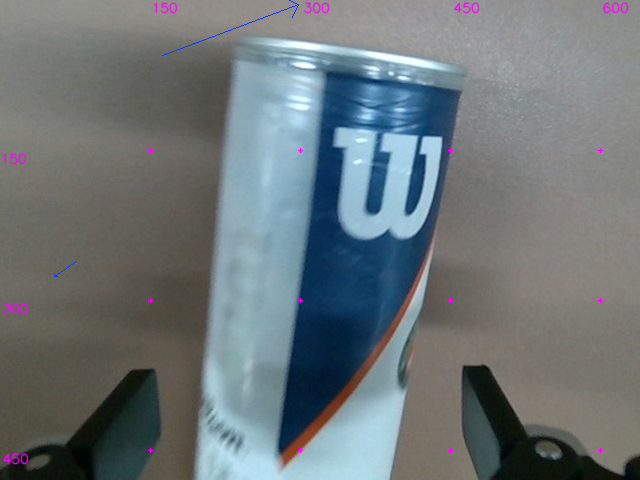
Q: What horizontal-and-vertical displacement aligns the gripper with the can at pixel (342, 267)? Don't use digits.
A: right by one centimetre, up by four centimetres
